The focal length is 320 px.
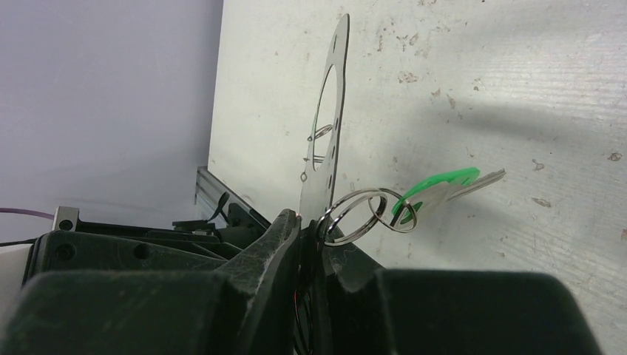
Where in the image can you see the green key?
[436, 184]

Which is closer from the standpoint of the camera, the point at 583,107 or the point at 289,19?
the point at 583,107

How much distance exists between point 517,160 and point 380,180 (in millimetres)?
122

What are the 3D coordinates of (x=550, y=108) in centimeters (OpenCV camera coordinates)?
(15.2, -4.4, 20.2)

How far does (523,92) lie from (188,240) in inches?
9.57

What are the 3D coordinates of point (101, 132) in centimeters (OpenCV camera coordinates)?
(-39.1, -8.3, 59.5)

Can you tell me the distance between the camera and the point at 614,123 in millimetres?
178

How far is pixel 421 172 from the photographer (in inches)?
10.91

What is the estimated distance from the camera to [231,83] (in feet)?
1.94

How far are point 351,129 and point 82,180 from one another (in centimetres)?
54.2

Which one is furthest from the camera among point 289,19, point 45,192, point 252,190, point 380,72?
point 45,192

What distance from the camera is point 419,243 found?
280 millimetres

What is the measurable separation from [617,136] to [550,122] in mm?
33

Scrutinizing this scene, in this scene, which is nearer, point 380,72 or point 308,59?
point 380,72

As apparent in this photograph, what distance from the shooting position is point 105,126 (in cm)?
59.6

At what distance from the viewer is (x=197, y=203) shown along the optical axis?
735 mm

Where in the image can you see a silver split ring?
(355,214)

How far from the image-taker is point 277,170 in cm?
46.7

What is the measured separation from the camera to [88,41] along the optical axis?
0.54 meters
